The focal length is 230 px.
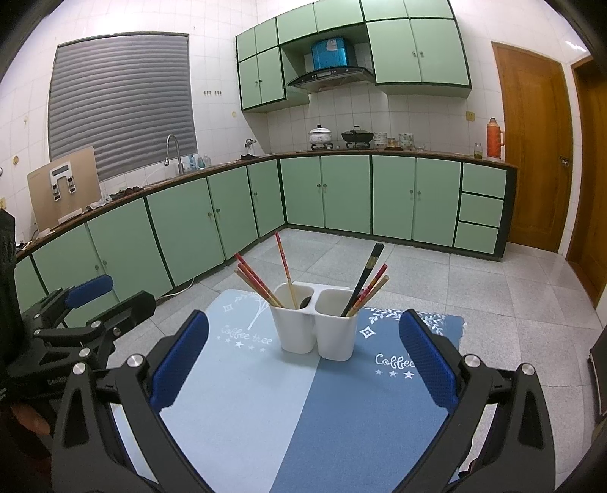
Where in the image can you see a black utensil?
(364, 278)

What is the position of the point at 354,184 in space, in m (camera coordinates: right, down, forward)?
(0.420, -0.536, 1.886)

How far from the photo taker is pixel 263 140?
2663 mm

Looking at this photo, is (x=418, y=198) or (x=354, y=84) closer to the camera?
(x=418, y=198)

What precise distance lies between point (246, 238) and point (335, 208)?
0.842 m

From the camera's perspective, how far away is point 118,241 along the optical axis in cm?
108.0

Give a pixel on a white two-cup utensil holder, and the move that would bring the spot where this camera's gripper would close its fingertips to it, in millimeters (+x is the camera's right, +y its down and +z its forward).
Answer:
(315, 326), offset (18, 97, 249)

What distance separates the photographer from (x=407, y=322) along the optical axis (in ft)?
0.345

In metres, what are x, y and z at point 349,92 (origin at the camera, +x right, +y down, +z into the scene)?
(0.470, -1.608, 1.981)

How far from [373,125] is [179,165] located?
1866 millimetres

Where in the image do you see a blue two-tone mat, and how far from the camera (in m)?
[295, 409], 0.308 m

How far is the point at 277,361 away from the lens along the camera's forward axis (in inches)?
15.95

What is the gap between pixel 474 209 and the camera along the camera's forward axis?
1391mm

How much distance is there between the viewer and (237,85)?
6.952 feet

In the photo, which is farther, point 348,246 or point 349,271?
point 348,246

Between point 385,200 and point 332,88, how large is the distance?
54.47 inches

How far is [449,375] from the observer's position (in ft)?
0.211

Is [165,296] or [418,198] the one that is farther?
[418,198]

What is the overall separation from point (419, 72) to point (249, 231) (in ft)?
6.472

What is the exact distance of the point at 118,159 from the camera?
52.33 inches
